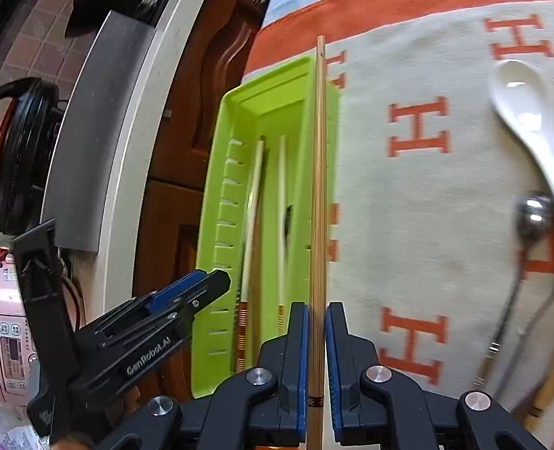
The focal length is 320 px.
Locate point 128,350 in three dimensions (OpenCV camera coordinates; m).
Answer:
(-0.085, 0.069, 0.156)

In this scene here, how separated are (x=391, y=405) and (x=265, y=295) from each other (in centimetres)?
22.0

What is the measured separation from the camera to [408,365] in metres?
0.180

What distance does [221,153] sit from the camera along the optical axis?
30.3cm

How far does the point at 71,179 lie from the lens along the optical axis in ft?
1.172

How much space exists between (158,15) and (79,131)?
25.0 cm

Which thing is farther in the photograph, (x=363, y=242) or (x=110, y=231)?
(x=110, y=231)

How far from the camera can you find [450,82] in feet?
0.611

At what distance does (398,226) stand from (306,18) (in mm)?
264

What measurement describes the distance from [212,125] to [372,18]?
0.985 ft

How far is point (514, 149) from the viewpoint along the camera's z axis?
15.1 centimetres

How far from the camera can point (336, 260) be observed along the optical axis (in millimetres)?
234

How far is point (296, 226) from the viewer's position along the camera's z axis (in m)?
0.206

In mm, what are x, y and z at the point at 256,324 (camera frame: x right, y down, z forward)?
(-20, 90, 281)

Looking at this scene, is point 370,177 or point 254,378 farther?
point 370,177

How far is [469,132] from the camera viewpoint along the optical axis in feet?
0.570

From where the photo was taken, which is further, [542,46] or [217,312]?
[217,312]

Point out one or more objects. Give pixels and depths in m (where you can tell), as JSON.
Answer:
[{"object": "bamboo chopstick", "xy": [318, 191]}, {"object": "cloth", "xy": [430, 243], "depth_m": 0.185}]
